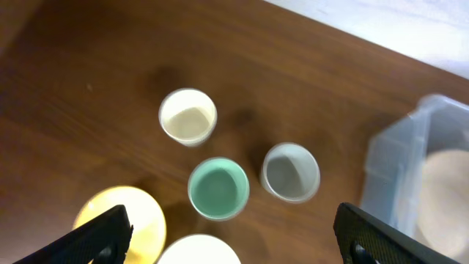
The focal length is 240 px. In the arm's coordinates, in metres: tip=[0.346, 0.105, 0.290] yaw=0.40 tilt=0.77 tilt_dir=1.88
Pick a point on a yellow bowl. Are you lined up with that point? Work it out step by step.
Yellow bowl: at (145, 215)
Spot straight below the gripper: (217, 210)
Error right in the picture ≈ -0.111 m
Error up in the picture ≈ -0.008 m
Picture right, in the arm's axes = (cos(yaw), sin(yaw)) = (cos(0.40), sin(0.40)) = (0.921, 0.389)
Picture up, in the arm's axes = (-sin(yaw), cos(yaw)) = (-0.389, 0.921)
Move = error right × picture right + error up × picture up = -0.111 × (0.921, 0.389) + (-0.008) × (-0.389, 0.921) = (-0.099, -0.051) m
New position = tip + move = (0.346, 0.105) + (-0.099, -0.051) = (0.247, 0.054) m
Distance to move = √((-0.099)² + (-0.051)²) = 0.111 m
Lined up (within 0.02 m)? 0.111 ≥ 0.02, so no
